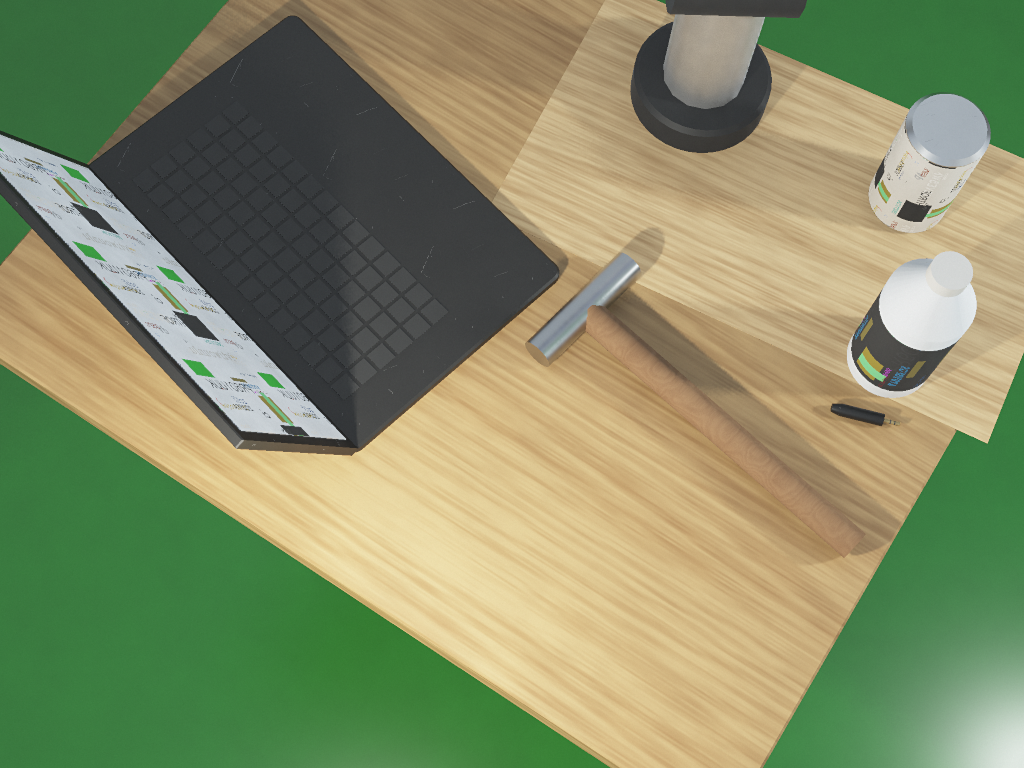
Operator: In this picture, how far from the camera is the laptop @ (285, 247)? (in millimetres)
Robot: 1240
Operator: what's the real distance the point at (180, 120) to the can @ (929, 161)
(in millimetres)
Robot: 609
Operator: From where the camera stands, is the point at (239, 147) or the point at (229, 394) closer?
Robot: point at (229, 394)
Operator: Estimate how far from the lens the can @ (929, 161) is. (in millimetres)
Robot: 1169
Operator: Guess how far the plug @ (861, 414) is from the lens. (in millimetres)
Robot: 1209
Operator: please estimate depth for the bottle @ (913, 324)
(in millimetres)
Robot: 1111
Operator: How far does the laptop @ (285, 247) sit from the bottle @ (913, 324)? (in millimetres)
Robot: 498
